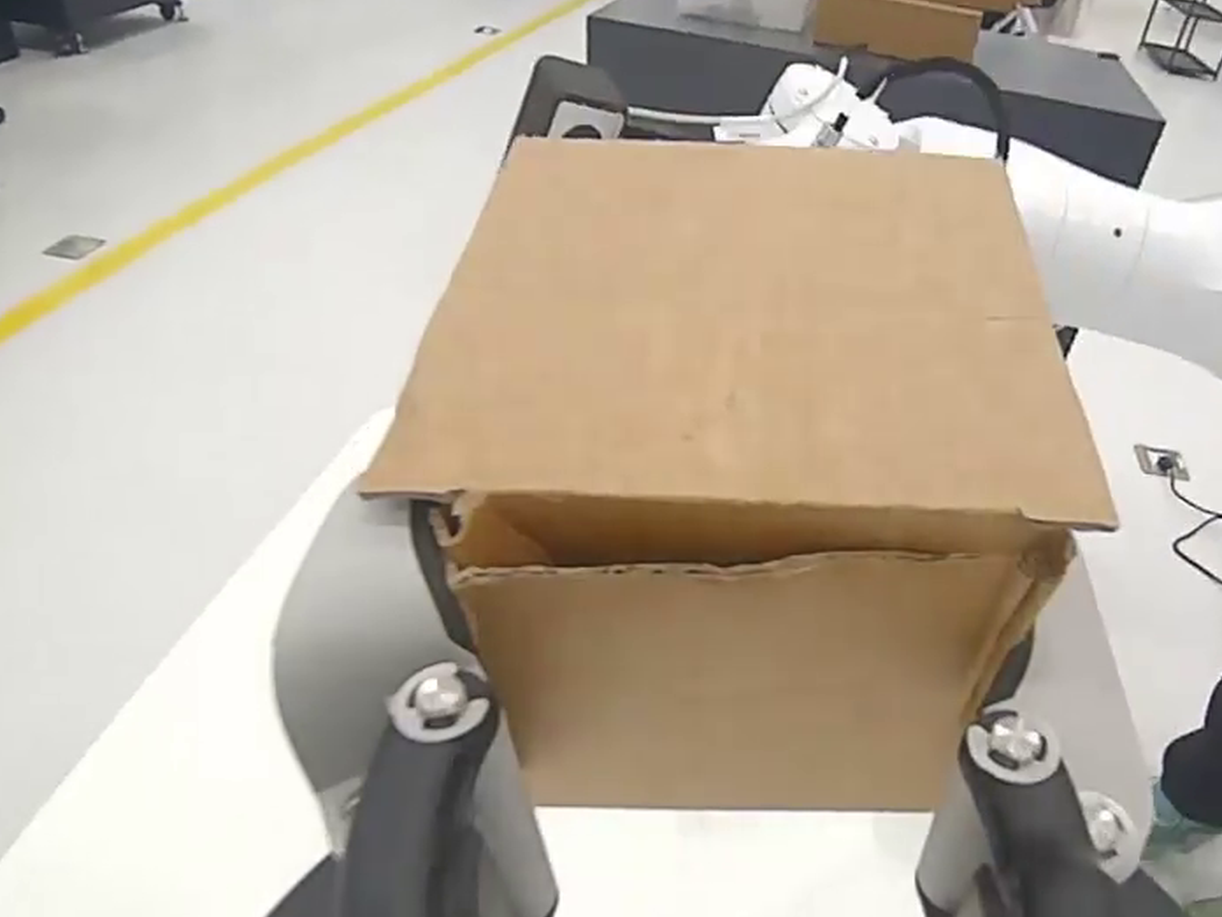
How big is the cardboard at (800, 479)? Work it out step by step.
Actual size ≈ 8.4 cm
Endpoints: (371, 466), (1107, 489)
Size in pixels = √((1107 − 371)² + (489 − 466)²) = 736 px
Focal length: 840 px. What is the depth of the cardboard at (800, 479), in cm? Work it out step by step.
Depth = focal length × actual size ÷ size in pixels = 840 × 8.4 ÷ 736 = 9.6 cm
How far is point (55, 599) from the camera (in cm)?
136.3
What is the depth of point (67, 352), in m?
1.865
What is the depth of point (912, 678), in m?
0.115
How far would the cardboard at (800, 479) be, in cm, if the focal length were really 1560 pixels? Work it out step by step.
Depth = focal length × actual size ÷ size in pixels = 1560 × 8.4 ÷ 736 = 17.8 cm
